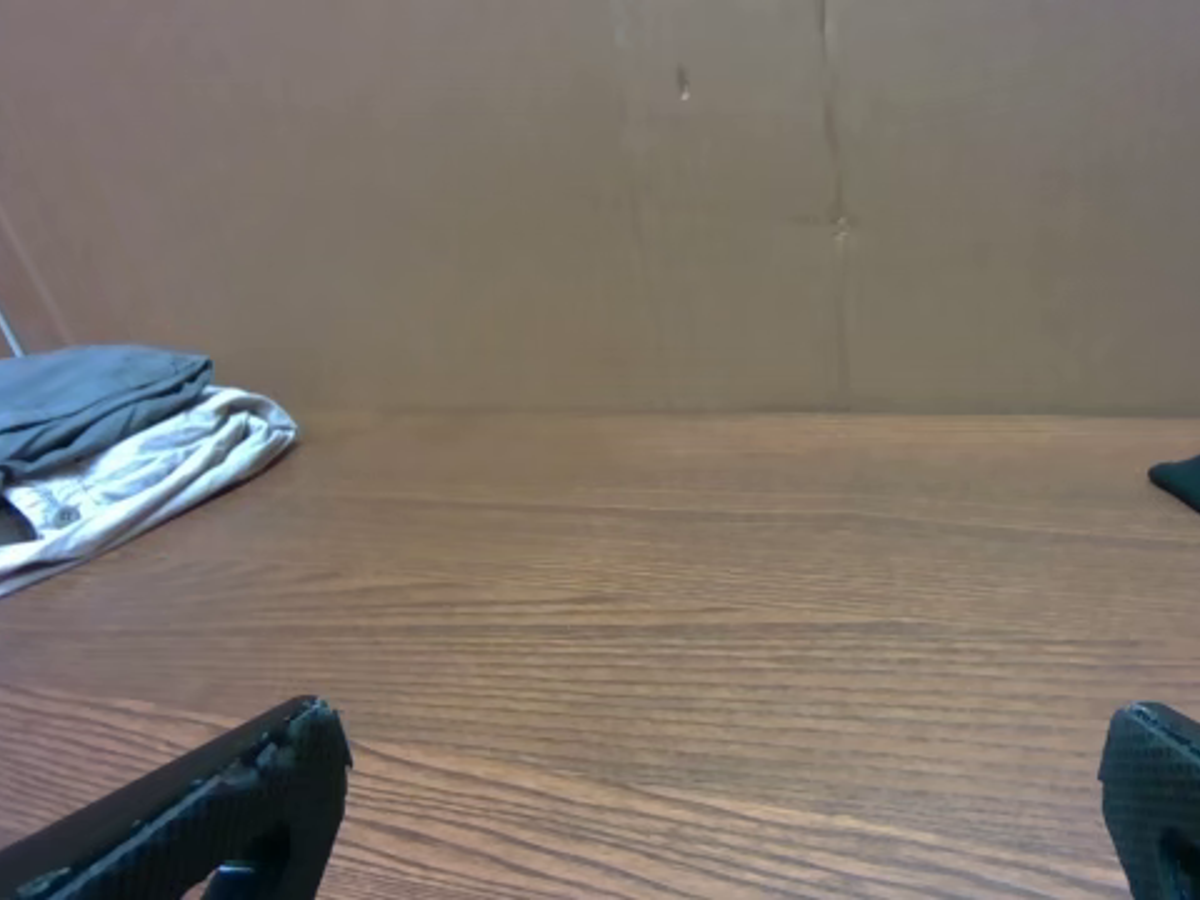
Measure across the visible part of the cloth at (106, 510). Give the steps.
Physical size: about 6.3 cm
Endpoints: (83, 461), (121, 540)
Apparent size = sqrt((121 - 83)^2 + (540 - 461)^2) = 88 px
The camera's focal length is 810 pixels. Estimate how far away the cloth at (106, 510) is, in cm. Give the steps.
Distance = focal length * physical size / apparent size = 810 * 6.3 / 88 = 58.0 cm
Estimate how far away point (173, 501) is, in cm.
60.0
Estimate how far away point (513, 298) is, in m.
0.674
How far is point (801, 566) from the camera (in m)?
0.455
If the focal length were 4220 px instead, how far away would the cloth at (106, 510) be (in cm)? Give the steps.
Distance = focal length * physical size / apparent size = 4220 * 6.3 / 88 = 302.1 cm
